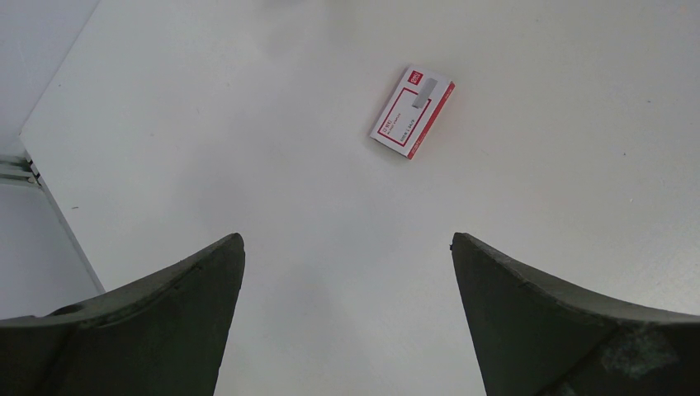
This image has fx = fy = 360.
The point at (384, 325) is at a depth of 289 millimeters.
Of the point at (158, 335) and the point at (461, 82), the more remote from the camera is the point at (461, 82).
distance from the point at (371, 96) to the point at (619, 78) is roughly 180 millimeters
